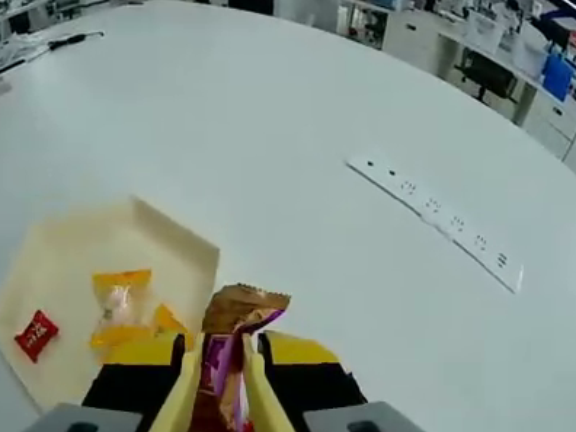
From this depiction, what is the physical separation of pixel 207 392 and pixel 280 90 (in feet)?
1.759

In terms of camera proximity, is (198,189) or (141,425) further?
(198,189)

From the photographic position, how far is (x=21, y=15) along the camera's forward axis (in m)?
2.687

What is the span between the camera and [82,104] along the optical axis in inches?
17.85

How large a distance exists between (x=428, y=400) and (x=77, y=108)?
66.2 cm

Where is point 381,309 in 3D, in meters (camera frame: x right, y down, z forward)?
(0.091, 0.087, 0.274)

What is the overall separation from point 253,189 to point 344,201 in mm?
108

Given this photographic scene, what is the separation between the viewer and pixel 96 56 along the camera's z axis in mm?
636

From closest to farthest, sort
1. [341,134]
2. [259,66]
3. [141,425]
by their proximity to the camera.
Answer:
[141,425] → [341,134] → [259,66]

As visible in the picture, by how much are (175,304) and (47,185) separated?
25.4 centimetres

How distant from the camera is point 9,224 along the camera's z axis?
256 mm

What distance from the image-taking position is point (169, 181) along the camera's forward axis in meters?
0.346

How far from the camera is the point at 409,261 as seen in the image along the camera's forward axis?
0.316m

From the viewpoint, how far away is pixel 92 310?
0.218 metres

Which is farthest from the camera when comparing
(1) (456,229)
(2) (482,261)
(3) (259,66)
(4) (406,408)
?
(3) (259,66)

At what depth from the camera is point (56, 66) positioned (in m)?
0.589

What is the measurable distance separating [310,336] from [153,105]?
437 mm

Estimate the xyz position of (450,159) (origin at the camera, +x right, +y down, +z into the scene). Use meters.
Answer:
(0.282, -0.090, 0.469)

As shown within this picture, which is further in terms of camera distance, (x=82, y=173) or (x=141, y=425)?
(x=82, y=173)

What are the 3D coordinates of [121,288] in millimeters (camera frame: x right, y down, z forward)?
(-130, 60, 214)

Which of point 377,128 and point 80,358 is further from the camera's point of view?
point 377,128

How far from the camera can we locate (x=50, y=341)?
18.7 cm

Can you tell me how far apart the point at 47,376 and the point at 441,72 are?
112.49 inches
